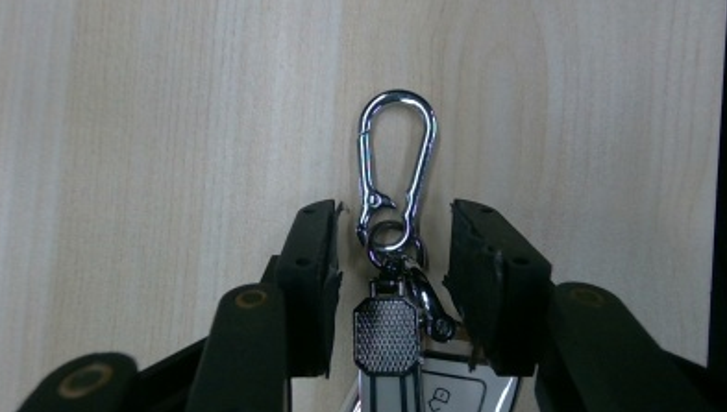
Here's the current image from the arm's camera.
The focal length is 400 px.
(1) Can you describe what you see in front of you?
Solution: A keychain with a shiny metal clip and a key fob lies on a pale wood-grain surface. My two dark gripper fingers are on either side of it.
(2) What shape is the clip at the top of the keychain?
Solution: A rounded, elongated loop
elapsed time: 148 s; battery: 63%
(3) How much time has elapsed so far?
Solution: 148 seconds have elapsed.
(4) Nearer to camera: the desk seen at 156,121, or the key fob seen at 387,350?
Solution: key fob
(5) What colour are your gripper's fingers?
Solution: Black
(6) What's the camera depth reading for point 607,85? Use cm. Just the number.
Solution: 11.3
